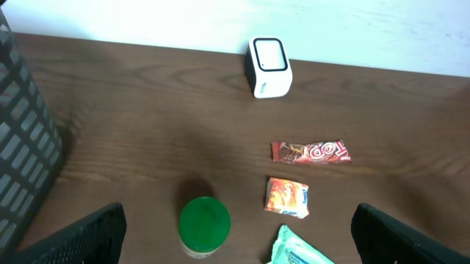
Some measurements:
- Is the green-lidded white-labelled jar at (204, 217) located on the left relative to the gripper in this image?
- Yes.
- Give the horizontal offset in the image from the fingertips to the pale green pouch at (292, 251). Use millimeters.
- 83 mm right.
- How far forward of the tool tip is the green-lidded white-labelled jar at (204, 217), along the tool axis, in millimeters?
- 153 mm.
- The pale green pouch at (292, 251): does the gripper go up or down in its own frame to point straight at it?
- Down.
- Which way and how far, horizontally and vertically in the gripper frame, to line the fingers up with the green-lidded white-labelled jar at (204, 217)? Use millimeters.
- 41 mm left, 158 mm down.
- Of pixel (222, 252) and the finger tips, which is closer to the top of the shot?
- The finger tips.
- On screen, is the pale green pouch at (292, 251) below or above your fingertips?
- Below.
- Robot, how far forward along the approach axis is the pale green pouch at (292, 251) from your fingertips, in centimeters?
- 16.9 cm.
